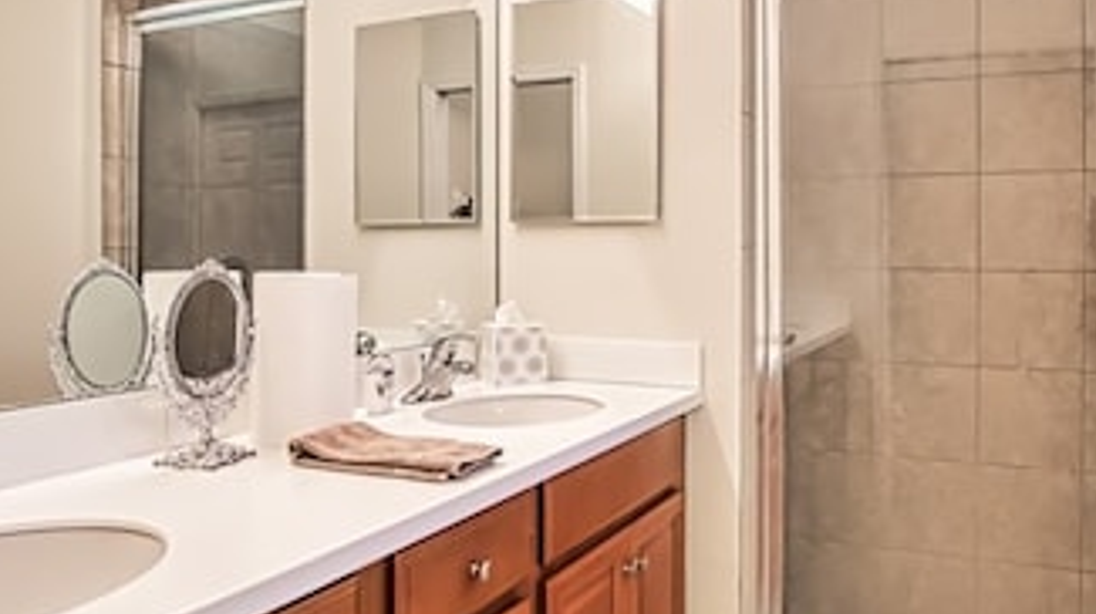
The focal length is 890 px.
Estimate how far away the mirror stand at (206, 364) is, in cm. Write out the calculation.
Endpoints: (206, 259), (206, 469)
True span ≈ 32.6 cm
Span in pixels = 469 − 259 = 210 px
Depth = focal length × true span ÷ span in pixels = 890 × 32.6 ÷ 210 = 138.2 cm
